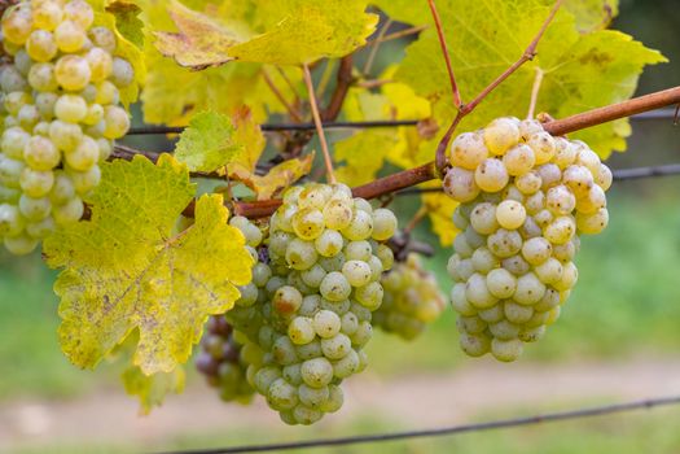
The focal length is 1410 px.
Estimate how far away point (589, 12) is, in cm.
87.6
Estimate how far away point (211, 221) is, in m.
0.631
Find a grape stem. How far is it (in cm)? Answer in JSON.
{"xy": [319, 123], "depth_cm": 72.5}
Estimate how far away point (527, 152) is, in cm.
62.6
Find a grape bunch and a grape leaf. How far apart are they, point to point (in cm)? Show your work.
Grape bunch: at (518, 230), depth ~ 63.5 cm
Grape leaf: at (145, 266), depth ~ 65.2 cm
Offset across the image ~ 17.1 cm
Depth offset = 65.2 - 63.5 = 1.7 cm
Total distance = sqrt(offset across the image**2 + depth offset**2) = sqrt(17.1**2 + 1.7**2) = 17.2 cm
